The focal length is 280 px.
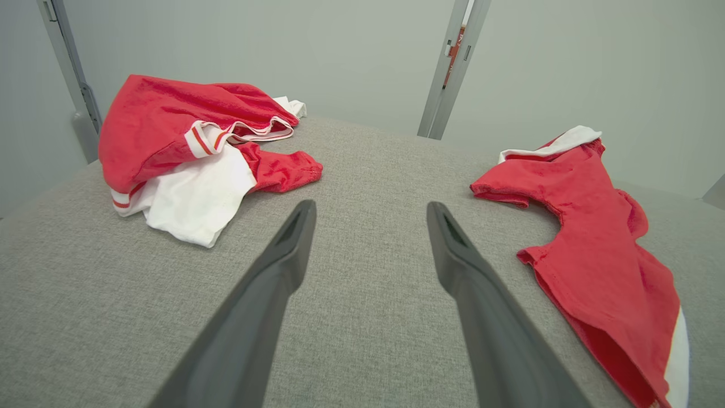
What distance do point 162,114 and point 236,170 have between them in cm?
10.0

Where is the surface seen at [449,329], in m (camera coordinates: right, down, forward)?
(0.062, 0.096, 0.194)

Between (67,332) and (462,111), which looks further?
(462,111)

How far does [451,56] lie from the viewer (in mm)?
697

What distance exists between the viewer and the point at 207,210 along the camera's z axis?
0.229m

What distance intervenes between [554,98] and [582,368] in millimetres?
757

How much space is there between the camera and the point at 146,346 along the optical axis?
6.28 inches

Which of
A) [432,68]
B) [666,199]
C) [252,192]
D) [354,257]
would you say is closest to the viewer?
[354,257]

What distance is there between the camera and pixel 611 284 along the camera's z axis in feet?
0.716

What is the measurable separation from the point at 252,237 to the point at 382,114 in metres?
0.642

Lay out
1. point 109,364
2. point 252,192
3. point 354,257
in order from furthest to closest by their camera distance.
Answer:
point 252,192
point 354,257
point 109,364

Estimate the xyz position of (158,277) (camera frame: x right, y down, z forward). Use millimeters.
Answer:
(-145, 59, 191)

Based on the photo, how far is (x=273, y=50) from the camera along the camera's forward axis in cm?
71.5

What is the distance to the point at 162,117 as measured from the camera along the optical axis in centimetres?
26.3

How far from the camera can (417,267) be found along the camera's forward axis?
0.230 metres

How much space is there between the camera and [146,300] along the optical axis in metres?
0.179

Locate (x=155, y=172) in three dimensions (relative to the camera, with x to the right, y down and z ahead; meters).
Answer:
(-0.176, -0.019, 0.230)

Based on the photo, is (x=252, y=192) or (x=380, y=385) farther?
(x=252, y=192)

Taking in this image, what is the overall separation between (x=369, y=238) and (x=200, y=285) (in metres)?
0.136

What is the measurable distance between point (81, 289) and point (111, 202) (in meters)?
0.093

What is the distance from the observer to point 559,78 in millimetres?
699

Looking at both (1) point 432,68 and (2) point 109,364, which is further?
(1) point 432,68

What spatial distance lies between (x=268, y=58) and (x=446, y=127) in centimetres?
52.8
